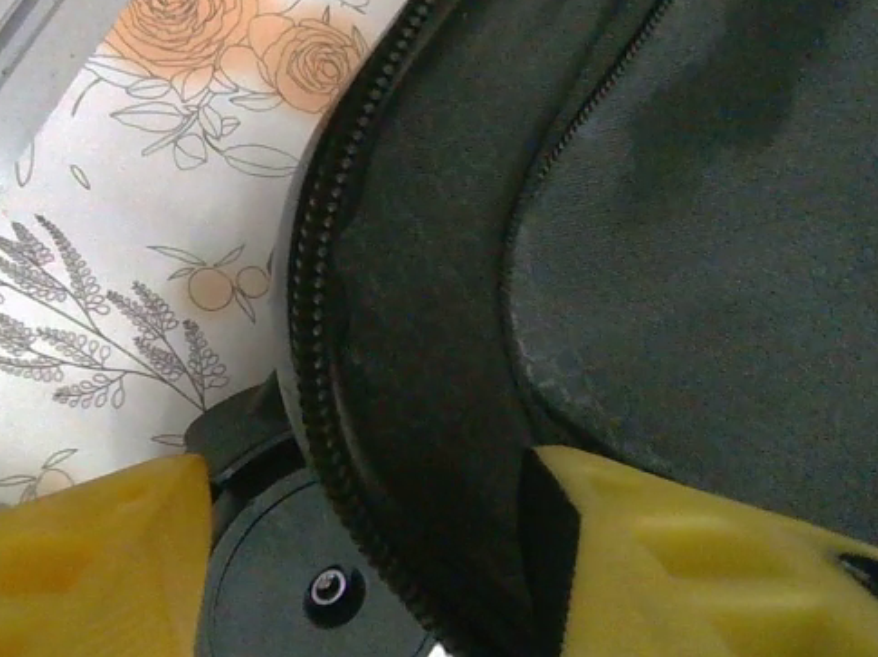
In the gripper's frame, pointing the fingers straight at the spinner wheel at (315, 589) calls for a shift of 10mm to the left and 50mm down.
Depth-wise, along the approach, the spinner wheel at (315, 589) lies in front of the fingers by 22mm.
